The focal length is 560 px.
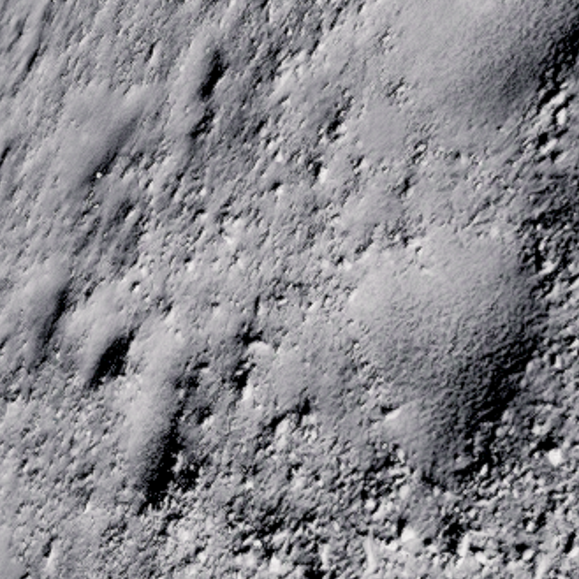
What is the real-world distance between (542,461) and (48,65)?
266 inches

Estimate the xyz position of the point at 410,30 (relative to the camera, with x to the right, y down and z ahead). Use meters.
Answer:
(0.67, -1.44, 2.97)

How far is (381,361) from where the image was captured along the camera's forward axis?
2778 millimetres

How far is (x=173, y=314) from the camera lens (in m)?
3.98

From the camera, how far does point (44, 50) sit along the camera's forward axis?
6.77m

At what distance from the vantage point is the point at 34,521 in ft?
15.5

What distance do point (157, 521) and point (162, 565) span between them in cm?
24

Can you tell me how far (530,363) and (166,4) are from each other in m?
4.44

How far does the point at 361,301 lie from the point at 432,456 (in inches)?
31.4

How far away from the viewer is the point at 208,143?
4.07m

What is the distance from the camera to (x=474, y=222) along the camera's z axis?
2557mm

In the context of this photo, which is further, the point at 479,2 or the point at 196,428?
the point at 196,428

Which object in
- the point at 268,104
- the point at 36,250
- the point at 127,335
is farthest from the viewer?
the point at 36,250

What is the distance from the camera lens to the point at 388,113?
2989mm

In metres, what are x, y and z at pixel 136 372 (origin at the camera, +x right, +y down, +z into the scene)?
(-1.11, 0.57, 4.15)

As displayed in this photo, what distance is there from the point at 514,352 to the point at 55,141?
17.6 ft

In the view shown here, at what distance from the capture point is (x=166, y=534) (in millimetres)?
3619

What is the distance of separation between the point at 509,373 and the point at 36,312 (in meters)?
4.58

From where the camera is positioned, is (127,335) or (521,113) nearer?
(521,113)

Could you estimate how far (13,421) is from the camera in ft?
17.5

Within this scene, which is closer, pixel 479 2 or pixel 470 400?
pixel 470 400

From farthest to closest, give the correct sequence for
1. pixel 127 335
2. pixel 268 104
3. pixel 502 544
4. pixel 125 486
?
pixel 127 335 → pixel 125 486 → pixel 268 104 → pixel 502 544

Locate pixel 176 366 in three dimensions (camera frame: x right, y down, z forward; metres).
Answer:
(-0.75, 0.50, 3.85)
